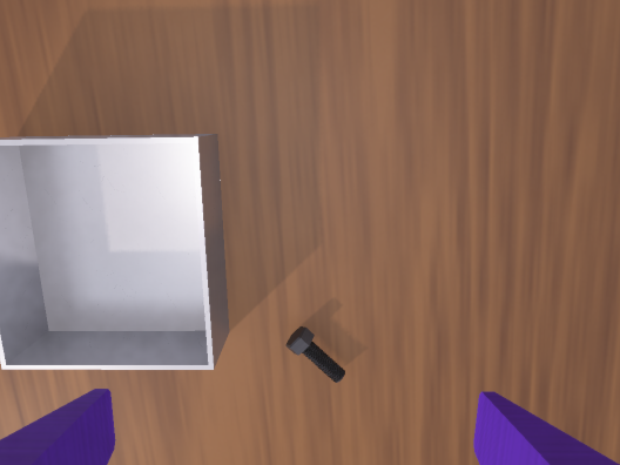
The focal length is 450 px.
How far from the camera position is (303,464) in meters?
0.248

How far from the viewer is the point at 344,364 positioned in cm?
23.3

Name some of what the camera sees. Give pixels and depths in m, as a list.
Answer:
- bolt [315,354]: 0.222 m
- tray [101,249]: 0.217 m

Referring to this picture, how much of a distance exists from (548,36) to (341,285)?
5.63 inches

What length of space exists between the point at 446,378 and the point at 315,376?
0.222 ft

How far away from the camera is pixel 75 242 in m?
0.216

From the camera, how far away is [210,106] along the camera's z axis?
0.664 ft

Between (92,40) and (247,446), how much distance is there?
0.707ft

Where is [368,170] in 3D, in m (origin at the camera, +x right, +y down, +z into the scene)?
(0.027, -0.029, 0.208)

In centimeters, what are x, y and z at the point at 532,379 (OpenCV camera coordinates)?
(11.4, 7.5, 23.3)

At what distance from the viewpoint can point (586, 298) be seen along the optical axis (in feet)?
0.727

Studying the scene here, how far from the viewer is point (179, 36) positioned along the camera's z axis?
19.5 cm

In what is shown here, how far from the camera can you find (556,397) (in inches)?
9.26

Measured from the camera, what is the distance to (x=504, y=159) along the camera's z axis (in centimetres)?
20.6
